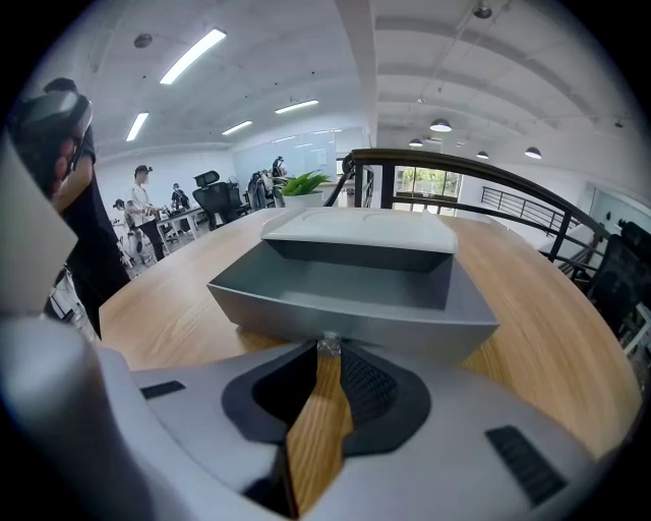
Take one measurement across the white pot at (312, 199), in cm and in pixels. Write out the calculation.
Actual span ≈ 9.4 cm
Edge pixels: (285, 203), (322, 198)
Apparent span = √((322 - 285)² + (203 - 198)²) = 37 px
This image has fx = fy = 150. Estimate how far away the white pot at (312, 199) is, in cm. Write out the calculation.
Distance = focal length × actual span / apparent span = 150 × 9.4 / 37 = 38.1 cm
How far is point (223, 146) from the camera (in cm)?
419.8
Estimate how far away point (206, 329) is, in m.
0.156
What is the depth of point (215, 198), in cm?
161.4
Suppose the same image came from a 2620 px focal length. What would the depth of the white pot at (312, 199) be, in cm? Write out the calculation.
Distance = focal length × actual span / apparent span = 2620 × 9.4 / 37 = 665.6 cm
